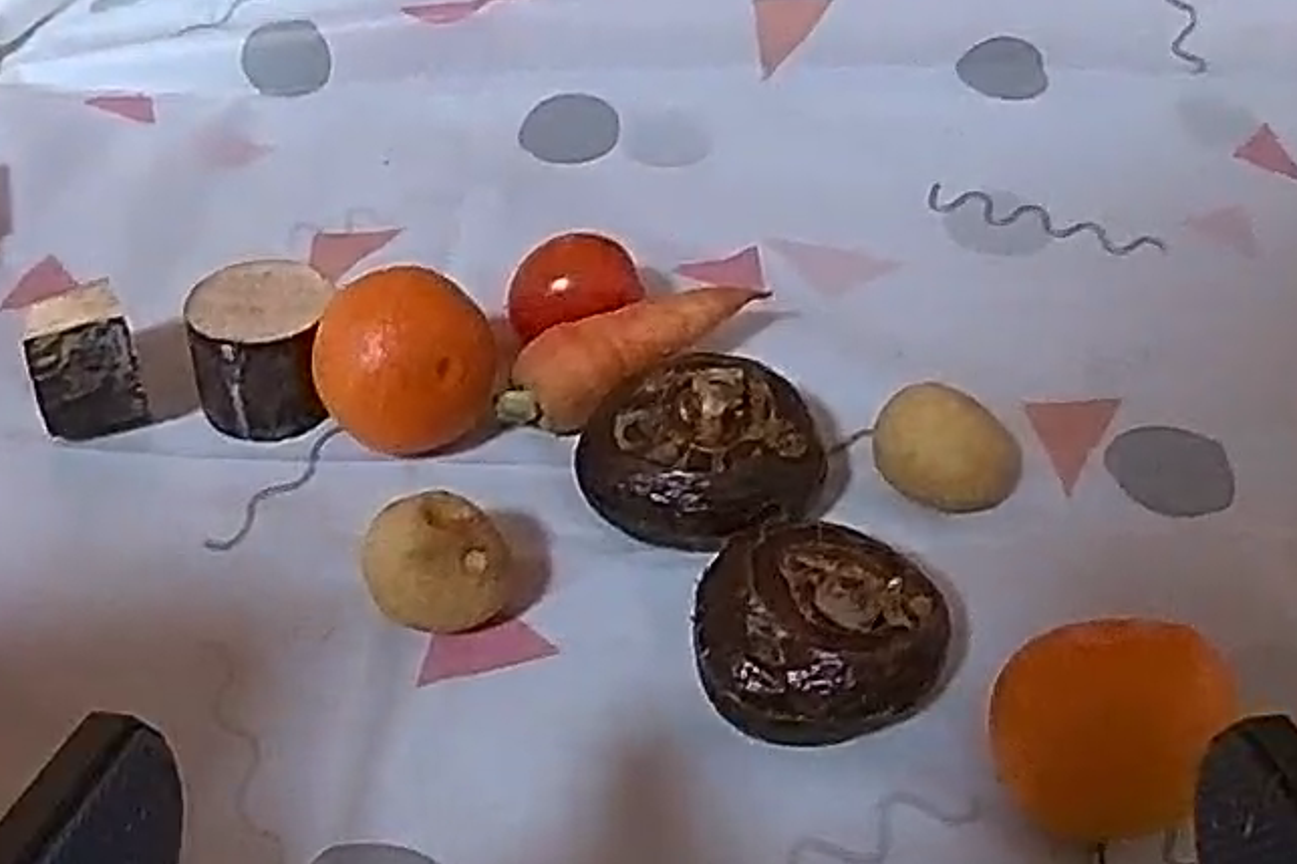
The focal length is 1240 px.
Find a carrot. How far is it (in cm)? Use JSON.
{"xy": [570, 369], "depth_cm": 25.9}
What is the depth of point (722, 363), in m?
0.25
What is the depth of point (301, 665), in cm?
21.4
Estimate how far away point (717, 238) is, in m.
0.32
